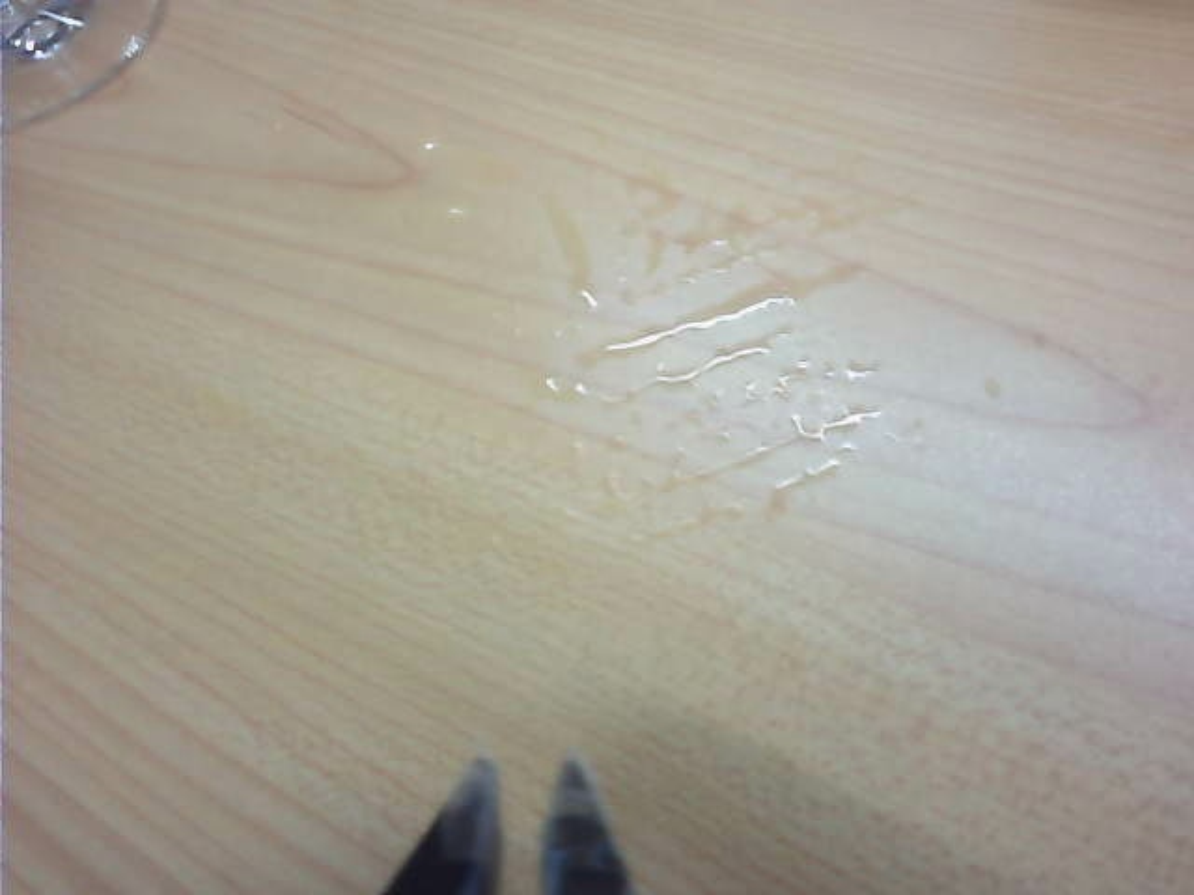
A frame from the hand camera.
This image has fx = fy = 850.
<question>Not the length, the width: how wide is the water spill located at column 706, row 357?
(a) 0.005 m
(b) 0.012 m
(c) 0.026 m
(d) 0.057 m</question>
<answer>(d) 0.057 m</answer>
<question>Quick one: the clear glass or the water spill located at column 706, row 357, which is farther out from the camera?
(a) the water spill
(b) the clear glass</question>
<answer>(b) the clear glass</answer>
